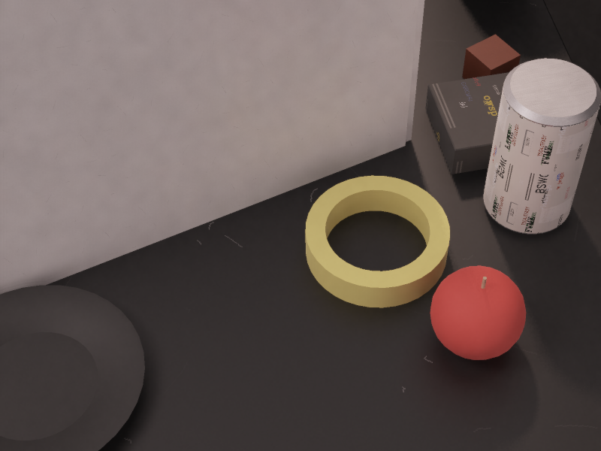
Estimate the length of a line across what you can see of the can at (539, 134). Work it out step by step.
Physical span ≈ 13.2 cm
Edges: (513, 230), (561, 60)
Apparent span = √((561 - 513)² + (230 - 60)²) = 177 px
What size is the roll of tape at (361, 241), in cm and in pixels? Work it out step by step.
Physical span ≈ 10.2 cm
Edges: (306, 241), (448, 241)
Apparent span = 448 - 306 = 142 px
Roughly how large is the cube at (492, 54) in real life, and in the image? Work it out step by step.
Physical span ≈ 4.1 cm
Edges: (465, 59), (515, 51)
Apparent span = √((515 - 465)² + (59 - 51)²) = 51 px
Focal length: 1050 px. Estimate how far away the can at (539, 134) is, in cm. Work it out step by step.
Depth = focal length × physical span / apparent span = 1050 × 13.2 / 177 = 78.3 cm
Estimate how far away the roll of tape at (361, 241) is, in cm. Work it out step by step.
Depth = focal length × physical span / apparent span = 1050 × 10.2 / 142 = 75.4 cm
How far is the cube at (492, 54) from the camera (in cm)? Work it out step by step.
Depth = focal length × physical span / apparent span = 1050 × 4.1 / 51 = 84.4 cm
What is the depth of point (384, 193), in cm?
79.1
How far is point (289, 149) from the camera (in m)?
0.787
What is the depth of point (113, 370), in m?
0.708
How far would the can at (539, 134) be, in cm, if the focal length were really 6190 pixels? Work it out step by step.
Depth = focal length × physical span / apparent span = 6190 × 13.2 / 177 = 461.6 cm
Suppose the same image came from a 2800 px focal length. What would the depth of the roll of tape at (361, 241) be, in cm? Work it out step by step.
Depth = focal length × physical span / apparent span = 2800 × 10.2 / 142 = 201.1 cm
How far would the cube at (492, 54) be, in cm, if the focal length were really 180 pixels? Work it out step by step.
Depth = focal length × physical span / apparent span = 180 × 4.1 / 51 = 14.5 cm
